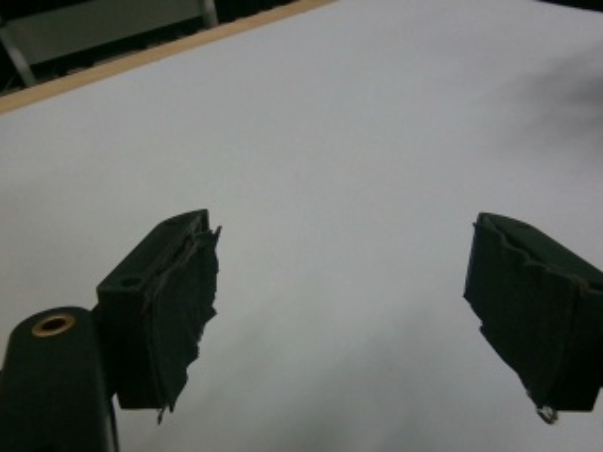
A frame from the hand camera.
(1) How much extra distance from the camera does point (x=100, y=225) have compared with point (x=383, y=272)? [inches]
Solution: I'd say 1.5in.
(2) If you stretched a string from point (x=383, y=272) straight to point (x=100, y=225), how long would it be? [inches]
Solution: Around 6.7in.
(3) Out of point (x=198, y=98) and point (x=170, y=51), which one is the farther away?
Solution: Point (x=170, y=51), it's more distant.
